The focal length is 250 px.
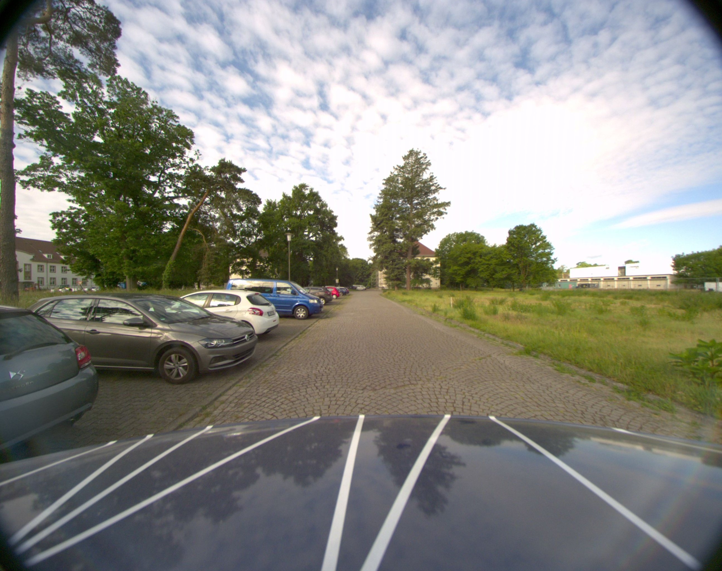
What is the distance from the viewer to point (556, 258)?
40.5 metres

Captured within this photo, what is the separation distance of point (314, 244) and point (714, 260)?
121 metres

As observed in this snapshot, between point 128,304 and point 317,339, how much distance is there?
15.8 ft

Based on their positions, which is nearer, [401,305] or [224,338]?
[224,338]

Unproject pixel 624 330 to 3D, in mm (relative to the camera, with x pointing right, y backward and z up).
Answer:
(8968, -8664, -1429)

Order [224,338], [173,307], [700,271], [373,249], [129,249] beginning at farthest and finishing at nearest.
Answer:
[700,271] → [373,249] → [129,249] → [173,307] → [224,338]

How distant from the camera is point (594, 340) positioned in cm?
739

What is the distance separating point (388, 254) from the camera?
51.4 meters

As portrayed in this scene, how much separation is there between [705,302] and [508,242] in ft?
99.5

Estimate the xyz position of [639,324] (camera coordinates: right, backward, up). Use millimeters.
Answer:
(9553, -8727, -1237)

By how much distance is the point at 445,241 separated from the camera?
251ft

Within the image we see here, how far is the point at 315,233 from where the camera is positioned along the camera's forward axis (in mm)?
64351

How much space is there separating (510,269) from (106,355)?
46979 mm

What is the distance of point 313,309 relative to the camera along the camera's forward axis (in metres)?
12.3

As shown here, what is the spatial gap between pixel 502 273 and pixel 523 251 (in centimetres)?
476

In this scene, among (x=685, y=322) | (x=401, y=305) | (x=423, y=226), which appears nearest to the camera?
(x=685, y=322)

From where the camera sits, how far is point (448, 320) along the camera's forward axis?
1172 cm

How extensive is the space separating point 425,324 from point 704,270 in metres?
123

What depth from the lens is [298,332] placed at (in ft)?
31.1

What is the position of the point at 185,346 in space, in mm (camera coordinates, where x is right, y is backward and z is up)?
(-2862, -4108, -935)

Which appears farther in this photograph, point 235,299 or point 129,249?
point 129,249

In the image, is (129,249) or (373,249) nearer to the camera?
(129,249)

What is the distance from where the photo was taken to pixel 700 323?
10240 millimetres
